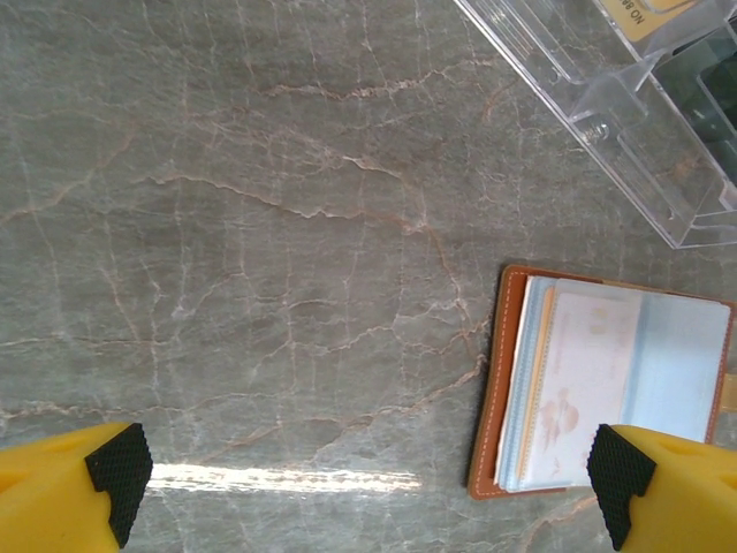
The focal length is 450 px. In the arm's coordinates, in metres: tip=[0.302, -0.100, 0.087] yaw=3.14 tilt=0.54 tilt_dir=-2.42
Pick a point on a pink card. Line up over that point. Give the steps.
Pink card: at (587, 369)
Spot straight below the gripper: (283, 354)
Offset right in the picture ≈ 0.136 m
Offset up in the picture ≈ -0.021 m
Picture right, in the arm's axes = (cos(yaw), sin(yaw)) = (cos(3.14), sin(3.14)) = (-1.000, 0.002)
Picture up, in the arm's axes = (-sin(yaw), cos(yaw)) = (-0.002, -1.000)
Move = offset right × picture right + offset up × picture up = 0.136 × (-1.000, 0.002) + (-0.021) × (-0.002, -1.000) = (-0.136, 0.021) m
Target = tip + move = (0.302, -0.100) + (-0.136, 0.021) = (0.166, -0.079) m
Length of the move = √((-0.136)² + 0.021²) = 0.138 m
Lined up before the move (within 0.02 m)? 0.138 ≥ 0.02, so no
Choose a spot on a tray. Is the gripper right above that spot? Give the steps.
Tray: at (599, 104)
Spot straight below the gripper: (283, 354)
Offset right in the picture ≈ 0.149 m
Offset up in the picture ≈ 0.099 m
Picture right, in the arm's axes = (cos(yaw), sin(yaw)) = (cos(3.14), sin(3.14)) = (-1.000, 0.002)
Picture up, in the arm's axes = (-sin(yaw), cos(yaw)) = (-0.002, -1.000)
Move = offset right × picture right + offset up × picture up = 0.149 × (-1.000, 0.002) + 0.099 × (-0.002, -1.000) = (-0.149, -0.099) m
Target = tip + move = (0.302, -0.100) + (-0.149, -0.099) = (0.153, -0.199) m
Length of the move = √((-0.149)² + (-0.099)²) = 0.179 m
Lined up (within 0.02 m)? 0.179 ≥ 0.02, so no
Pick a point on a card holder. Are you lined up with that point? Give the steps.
Card holder: at (507, 380)
Spot straight below the gripper: (283, 354)
Offset right in the picture ≈ 0.095 m
Offset up in the picture ≈ -0.021 m
Picture right, in the arm's axes = (cos(yaw), sin(yaw)) = (cos(3.14), sin(3.14)) = (-1.000, 0.002)
Picture up, in the arm's axes = (-sin(yaw), cos(yaw)) = (-0.002, -1.000)
Move = offset right × picture right + offset up × picture up = 0.095 × (-1.000, 0.002) + (-0.021) × (-0.002, -1.000) = (-0.095, 0.021) m
Target = tip + move = (0.302, -0.100) + (-0.095, 0.021) = (0.207, -0.079) m
Length of the move = √((-0.095)² + 0.021²) = 0.097 m
Lined up (within 0.02 m)? 0.097 ≥ 0.02, so no
